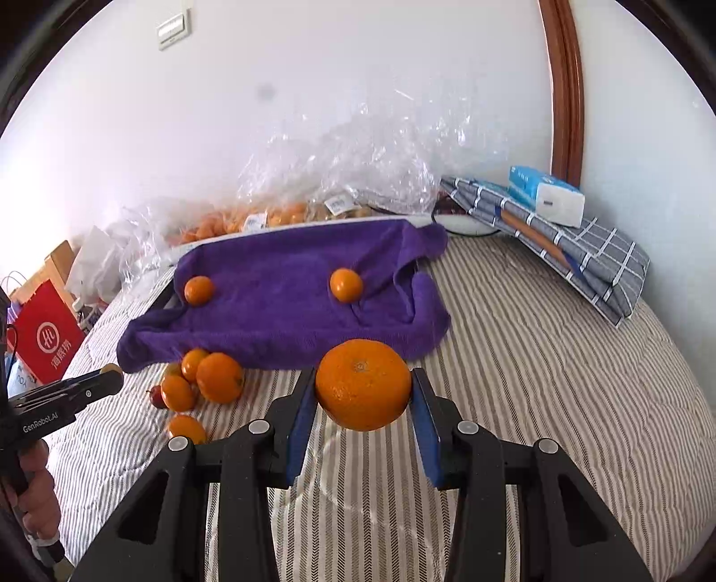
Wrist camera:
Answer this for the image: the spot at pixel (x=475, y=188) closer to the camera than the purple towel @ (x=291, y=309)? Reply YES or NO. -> NO
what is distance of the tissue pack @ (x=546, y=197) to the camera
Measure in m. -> 0.308 m
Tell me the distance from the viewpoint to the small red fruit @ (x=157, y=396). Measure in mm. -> 193 mm
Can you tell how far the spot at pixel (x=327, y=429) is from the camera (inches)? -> 7.2 in
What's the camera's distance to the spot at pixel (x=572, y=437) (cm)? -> 14.3 cm
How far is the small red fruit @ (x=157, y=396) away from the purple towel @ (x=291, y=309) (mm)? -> 168 mm
